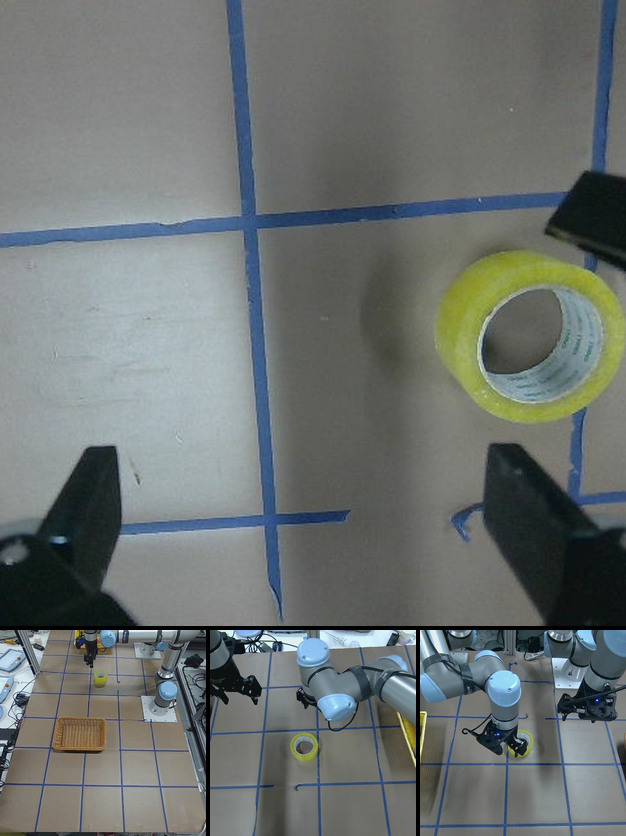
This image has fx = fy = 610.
In gripper-forward terms, how far away is the tape @ (531,336) from the tips?
a: 24.1 in
b: 50.2 in
c: 104.5 in
d: 11.6 in
-> d
How far across, left or right, is the tape @ (531,336) from the jaws?
a: left 7.3 in
b: right 7.3 in
-> b
